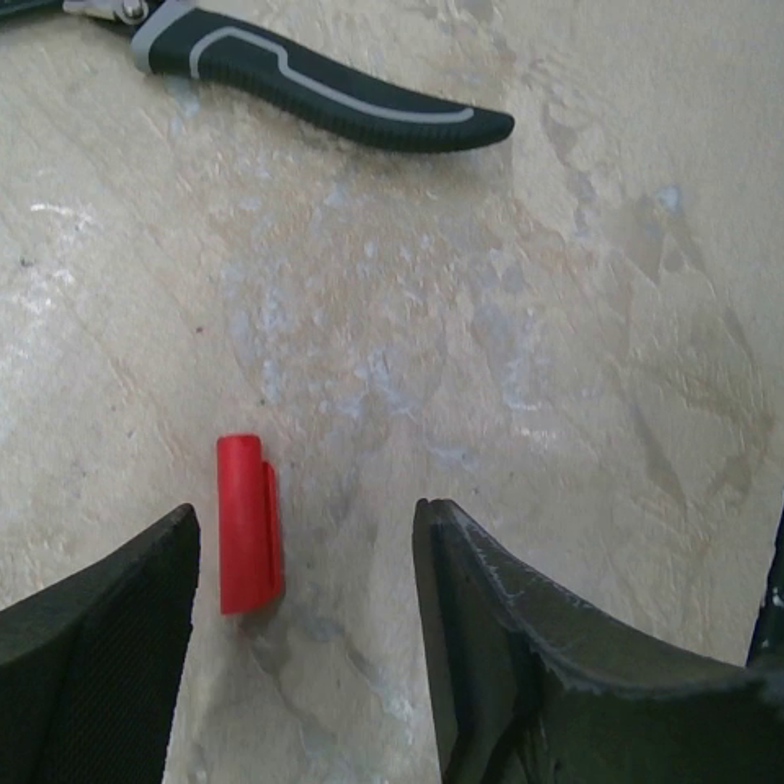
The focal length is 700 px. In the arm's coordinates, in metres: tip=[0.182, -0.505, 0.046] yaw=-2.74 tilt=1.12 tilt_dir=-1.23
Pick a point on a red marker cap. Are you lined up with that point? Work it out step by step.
Red marker cap: pixel (250, 538)
Where the gripper would land if lowered straight down: (308, 526)
Gap right in the picture ≈ -0.015 m
Gap up in the picture ≈ -0.004 m
Picture right, in the arm's axes = (cos(yaw), sin(yaw)) = (cos(-2.74), sin(-2.74)) = (-0.920, -0.391)
Picture up, in the arm's axes = (-sin(yaw), cos(yaw)) = (0.391, -0.920)
Move = gap right × picture right + gap up × picture up = -0.015 × (-0.920, -0.391) + (-0.004) × (0.391, -0.920) = (0.012, 0.010) m
Goal = tip + move = (0.182, -0.505) + (0.012, 0.010) = (0.194, -0.495) m
Length of the move = √(0.012² + 0.010²) = 0.016 m
Lined up (within 0.02 m)? 0.016 < 0.02, so yes
